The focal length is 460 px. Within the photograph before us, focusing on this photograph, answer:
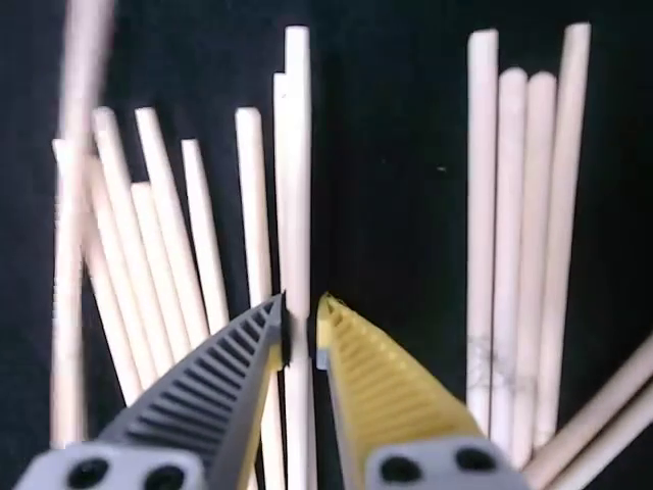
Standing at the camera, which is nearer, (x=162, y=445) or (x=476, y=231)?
(x=162, y=445)

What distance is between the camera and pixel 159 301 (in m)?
0.124

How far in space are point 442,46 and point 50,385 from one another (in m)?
0.138

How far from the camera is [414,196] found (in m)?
0.111

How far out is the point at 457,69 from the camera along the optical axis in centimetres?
10.1

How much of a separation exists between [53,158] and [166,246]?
0.034 meters

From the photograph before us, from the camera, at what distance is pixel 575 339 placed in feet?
0.383

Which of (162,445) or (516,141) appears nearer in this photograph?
(162,445)

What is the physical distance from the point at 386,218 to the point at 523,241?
1.27 inches

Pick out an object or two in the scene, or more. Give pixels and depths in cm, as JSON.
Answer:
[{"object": "chopstick", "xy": [297, 153], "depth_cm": 10.8}]

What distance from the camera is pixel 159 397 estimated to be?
9.1 centimetres

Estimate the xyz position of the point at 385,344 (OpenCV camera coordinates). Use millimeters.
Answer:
(16, 24, 107)

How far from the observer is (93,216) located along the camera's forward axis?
0.385 ft

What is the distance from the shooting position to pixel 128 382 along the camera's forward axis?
0.133m

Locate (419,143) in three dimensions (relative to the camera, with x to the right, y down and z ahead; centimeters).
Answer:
(2.4, -2.2, 10.6)

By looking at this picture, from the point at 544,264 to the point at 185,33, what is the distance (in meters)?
0.099

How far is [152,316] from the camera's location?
125 mm
